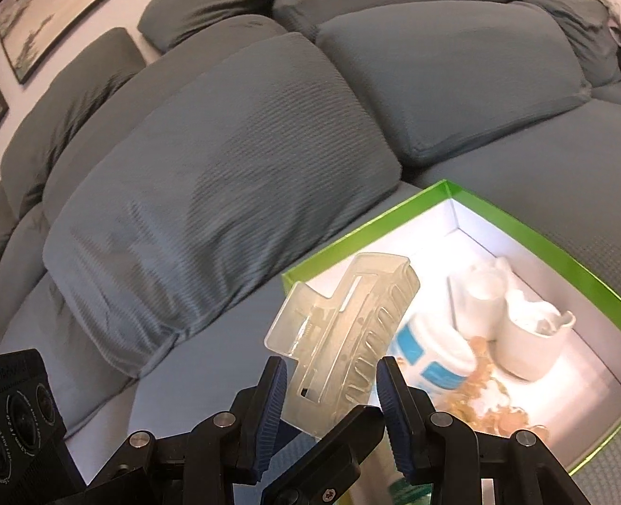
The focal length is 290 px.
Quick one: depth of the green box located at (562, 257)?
145 mm
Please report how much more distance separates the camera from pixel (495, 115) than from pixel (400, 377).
326 mm
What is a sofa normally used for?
Sitting and relaxing
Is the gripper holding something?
Yes, it is holding a translucent plastic object.
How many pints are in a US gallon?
8 pints
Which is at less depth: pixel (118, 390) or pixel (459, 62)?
Pixel (459, 62)
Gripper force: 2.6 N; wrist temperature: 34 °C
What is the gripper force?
2.6 N
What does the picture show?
A black robotic gripper holds a translucent plastic container near a white box with a green rim, which has several items inside and sits on a grey sofa.
